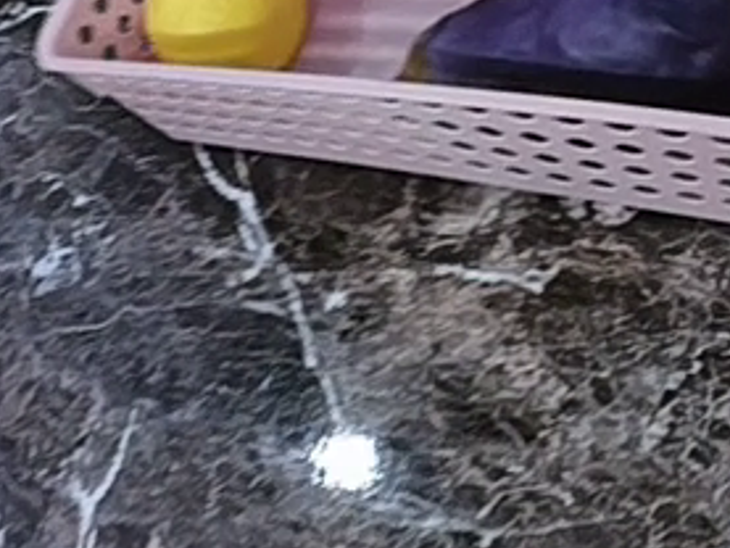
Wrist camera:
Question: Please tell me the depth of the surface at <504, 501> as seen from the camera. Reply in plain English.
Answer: About 28.9 cm from the camera.

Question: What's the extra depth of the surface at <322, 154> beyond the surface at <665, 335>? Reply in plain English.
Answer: About 6.8 cm further away.

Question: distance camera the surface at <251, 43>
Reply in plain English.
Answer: 35.1 cm.

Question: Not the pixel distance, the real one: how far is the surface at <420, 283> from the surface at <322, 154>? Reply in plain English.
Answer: Approximately 6.6 cm.

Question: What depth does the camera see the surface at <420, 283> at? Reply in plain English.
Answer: 33.0 cm from the camera.

